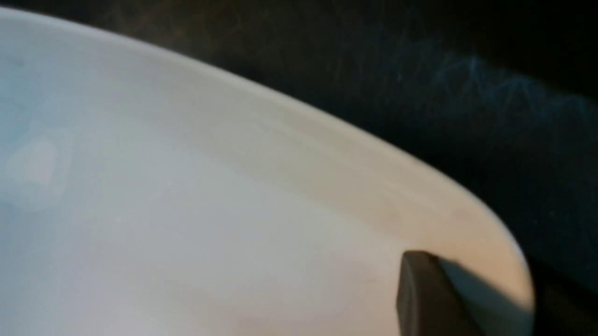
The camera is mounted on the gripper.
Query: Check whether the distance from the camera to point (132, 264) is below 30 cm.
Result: yes
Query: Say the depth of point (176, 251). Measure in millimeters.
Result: Somewhere near 160 mm.
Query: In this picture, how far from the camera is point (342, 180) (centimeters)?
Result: About 13.3 cm.
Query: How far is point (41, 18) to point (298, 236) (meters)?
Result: Roughly 0.122 m.
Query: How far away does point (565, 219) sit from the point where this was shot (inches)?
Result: Depth: 4.5 in.
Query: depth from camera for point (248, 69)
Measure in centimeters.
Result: I'd say 13.8 cm.
